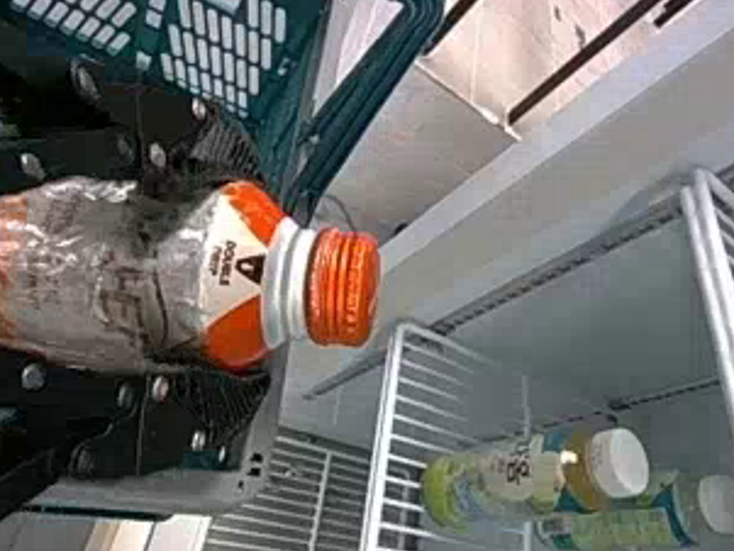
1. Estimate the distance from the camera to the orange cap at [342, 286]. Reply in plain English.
It's 169 millimeters away.
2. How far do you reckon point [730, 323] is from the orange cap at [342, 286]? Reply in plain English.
roughly 185 millimeters
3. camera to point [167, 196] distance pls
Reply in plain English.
I'd estimate 160 millimeters.
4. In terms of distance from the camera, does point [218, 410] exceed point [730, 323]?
no
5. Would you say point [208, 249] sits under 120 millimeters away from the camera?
no
